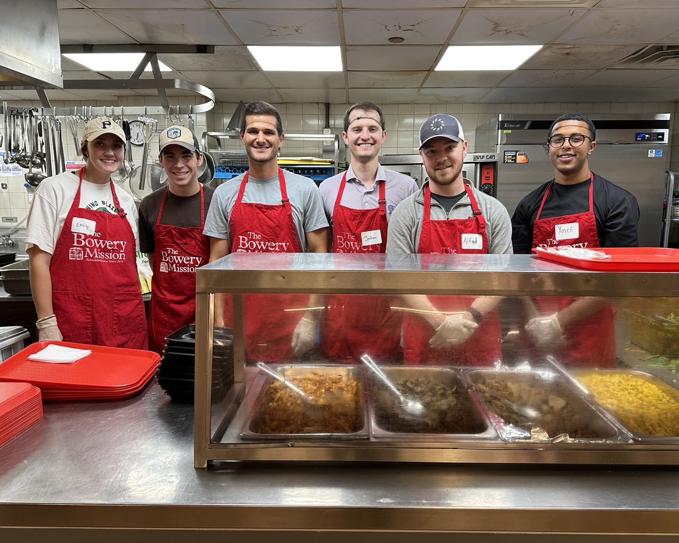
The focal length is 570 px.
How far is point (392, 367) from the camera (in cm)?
157.0
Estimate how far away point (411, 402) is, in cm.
153.6
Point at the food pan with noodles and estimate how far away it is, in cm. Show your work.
Location: (540, 408)
Endpoints: (463, 374), (628, 439)
Span in the image = √((628 − 463)² + (439 − 374)²) = 177 px
Actual span ≈ 47.3 cm
Distance from the camera = focal length × actual span ÷ span in the image = 570 × 47.3 ÷ 177 = 152.3 cm
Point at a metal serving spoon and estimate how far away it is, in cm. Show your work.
Location: (403, 400)
Endpoints: (360, 355), (422, 415)
Span in the image = √((422 − 360)² + (415 − 355)²) = 86 px
Actual span ≈ 23.2 cm
Distance from the camera = focal length × actual span ÷ span in the image = 570 × 23.2 ÷ 86 = 153.8 cm
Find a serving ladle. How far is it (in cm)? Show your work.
Location: (299, 392)
Endpoints: (257, 362), (324, 411)
Span in the image = √((324 − 257)² + (411 − 362)²) = 83 px
Actual span ≈ 22.4 cm
Distance from the camera = focal length × actual span ÷ span in the image = 570 × 22.4 ÷ 83 = 153.8 cm
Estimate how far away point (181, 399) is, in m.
1.771
